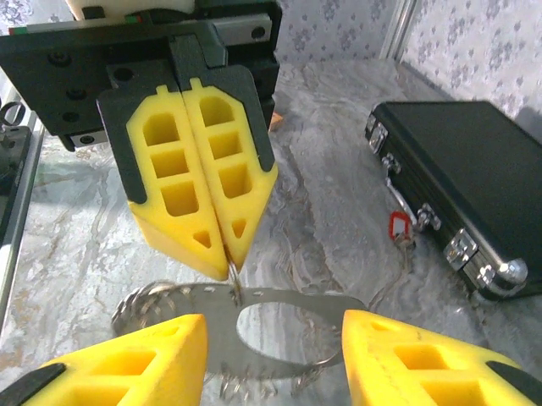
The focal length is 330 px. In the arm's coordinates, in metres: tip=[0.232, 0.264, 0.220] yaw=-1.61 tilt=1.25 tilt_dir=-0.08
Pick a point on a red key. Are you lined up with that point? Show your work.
Red key: at (398, 227)
Spot straight below the gripper: below the image
Offset right in the image ~ 0.173 m
Offset up in the image ~ 0.224 m
Image right, in the arm's axes = (cos(yaw), sin(yaw)) = (cos(-1.61), sin(-1.61)) = (-0.039, -0.999)
Image up, in the arm's axes = (-sin(yaw), cos(yaw)) = (0.999, -0.039)
Move = offset right * image right + offset up * image up = 0.173 * (-0.039, -0.999) + 0.224 * (0.999, -0.039) = (0.217, -0.182) m
Target = tip + move = (0.232, 0.264) + (0.217, -0.182) = (0.449, 0.082) m
Distance to move = sqrt(0.217**2 + (-0.182)**2) = 0.283 m
Lined up (within 0.02 m)? 0.283 >= 0.02, so no
